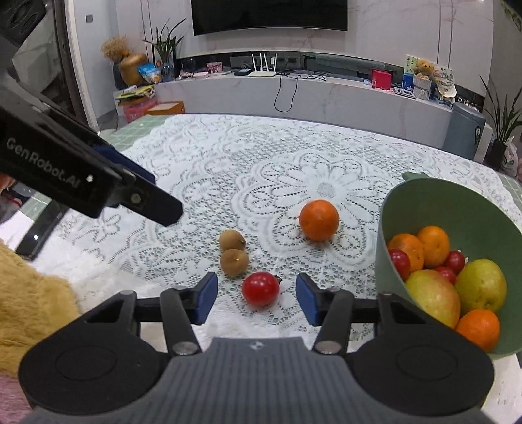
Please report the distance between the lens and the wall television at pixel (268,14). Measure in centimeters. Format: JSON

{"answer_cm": 129.9}

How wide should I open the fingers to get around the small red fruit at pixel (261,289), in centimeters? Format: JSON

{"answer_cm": 3.3}

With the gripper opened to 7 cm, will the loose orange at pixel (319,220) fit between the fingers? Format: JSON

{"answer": true}

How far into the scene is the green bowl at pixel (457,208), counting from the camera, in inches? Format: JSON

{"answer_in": 8.2}

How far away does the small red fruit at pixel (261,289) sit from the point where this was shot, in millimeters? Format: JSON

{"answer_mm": 199}

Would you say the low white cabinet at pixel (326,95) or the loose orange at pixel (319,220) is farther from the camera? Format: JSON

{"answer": "low white cabinet"}

